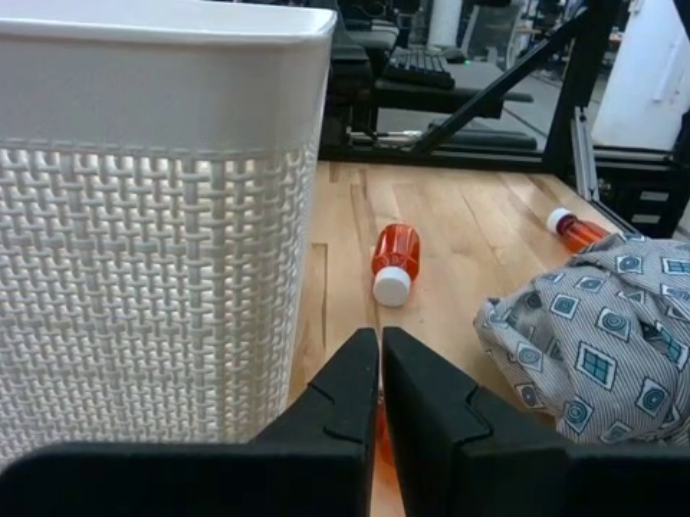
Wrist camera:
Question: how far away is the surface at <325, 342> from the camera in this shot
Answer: 34.0cm.

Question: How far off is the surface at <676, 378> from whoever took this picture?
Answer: 22.6cm.

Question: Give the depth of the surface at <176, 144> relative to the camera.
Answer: 10.6cm.

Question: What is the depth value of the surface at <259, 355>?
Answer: 15.1cm.

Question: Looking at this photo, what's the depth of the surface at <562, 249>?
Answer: 51.5cm.

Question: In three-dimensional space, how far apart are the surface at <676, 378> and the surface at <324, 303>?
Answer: 23.9cm.

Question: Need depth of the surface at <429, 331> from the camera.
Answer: 36.4cm.

